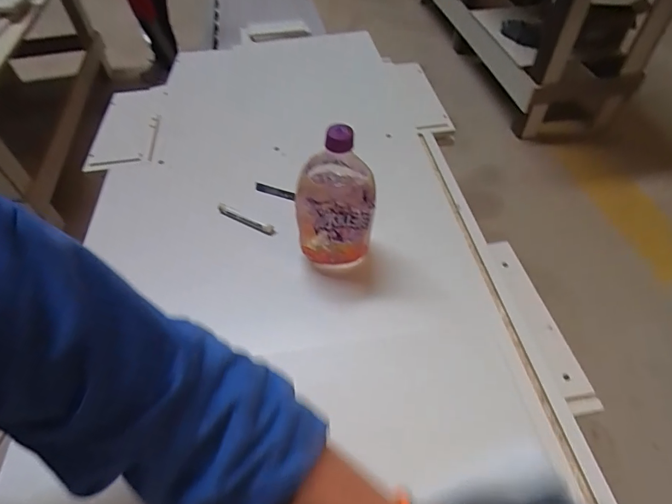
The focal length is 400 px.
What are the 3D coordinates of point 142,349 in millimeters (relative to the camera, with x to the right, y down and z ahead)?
(-116, 58, 241)

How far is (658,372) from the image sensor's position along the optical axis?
1.475m

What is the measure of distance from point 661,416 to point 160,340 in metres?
1.863

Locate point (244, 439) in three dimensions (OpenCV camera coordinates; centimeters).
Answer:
(-6.0, 12.3, 26.6)

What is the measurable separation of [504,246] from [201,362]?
0.762 metres

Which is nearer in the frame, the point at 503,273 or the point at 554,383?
the point at 554,383

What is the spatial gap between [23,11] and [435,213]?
172.3cm

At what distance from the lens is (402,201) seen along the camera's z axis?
2.350ft

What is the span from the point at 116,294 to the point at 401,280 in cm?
37.8

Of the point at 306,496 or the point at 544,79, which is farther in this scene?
the point at 544,79

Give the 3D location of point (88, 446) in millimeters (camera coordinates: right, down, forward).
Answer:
(-146, 115, 238)

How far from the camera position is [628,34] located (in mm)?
1871

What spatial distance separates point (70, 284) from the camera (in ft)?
0.719

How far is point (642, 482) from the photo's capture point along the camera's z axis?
57.41 inches

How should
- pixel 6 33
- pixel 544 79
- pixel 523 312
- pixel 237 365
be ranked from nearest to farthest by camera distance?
1. pixel 237 365
2. pixel 523 312
3. pixel 6 33
4. pixel 544 79

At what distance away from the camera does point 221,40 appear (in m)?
2.327

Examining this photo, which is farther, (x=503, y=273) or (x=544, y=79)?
(x=544, y=79)

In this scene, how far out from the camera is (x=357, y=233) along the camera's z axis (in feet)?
1.618

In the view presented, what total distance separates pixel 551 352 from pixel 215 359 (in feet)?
2.141

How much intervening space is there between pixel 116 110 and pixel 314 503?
1218mm

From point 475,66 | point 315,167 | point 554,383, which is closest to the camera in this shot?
point 315,167

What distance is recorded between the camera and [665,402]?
1470mm

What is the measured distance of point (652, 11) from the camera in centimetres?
172.5
